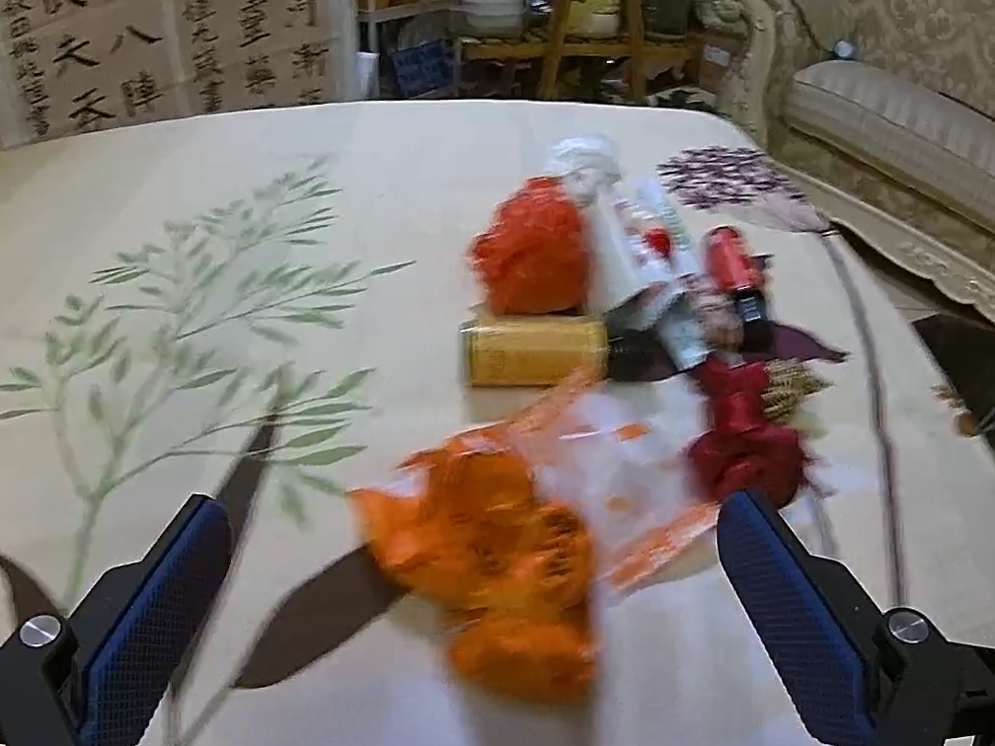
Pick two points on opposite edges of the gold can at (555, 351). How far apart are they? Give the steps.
Physical span ≈ 5.3 cm
Edges: (462, 351), (606, 351)
Apparent span = 606 - 462 = 144 px
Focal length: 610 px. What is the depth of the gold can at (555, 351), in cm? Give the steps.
Depth = focal length * physical span / apparent span = 610 * 5.3 / 144 = 22.5 cm
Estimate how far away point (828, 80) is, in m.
1.292
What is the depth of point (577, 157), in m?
0.322
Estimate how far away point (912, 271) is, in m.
1.407
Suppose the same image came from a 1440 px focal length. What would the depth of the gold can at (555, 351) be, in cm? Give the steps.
Depth = focal length * physical span / apparent span = 1440 * 5.3 / 144 = 53.0 cm
